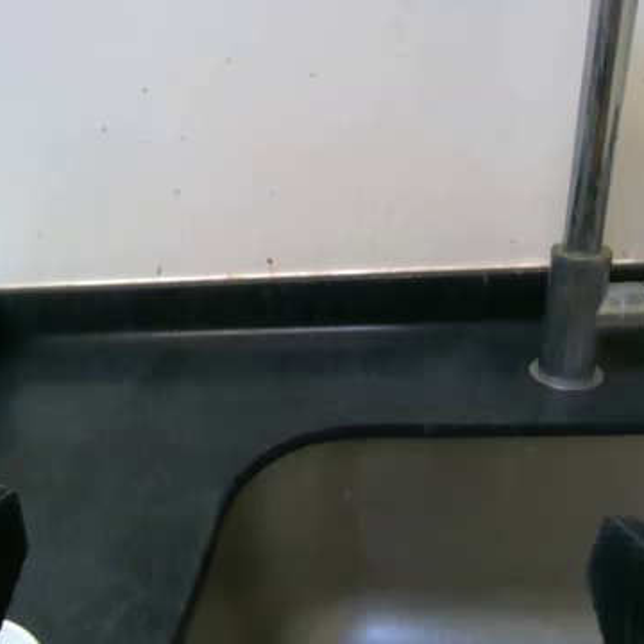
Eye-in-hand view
How far away along the pointing direction is the faucet from the gripper fingertips?
a. 110.2 cm
b. 56.3 cm
c. 215.8 cm
d. 28.8 cm
d. 28.8 cm
For the next grasp on the faucet, shift left or shift right?
a. right
b. left
a. right
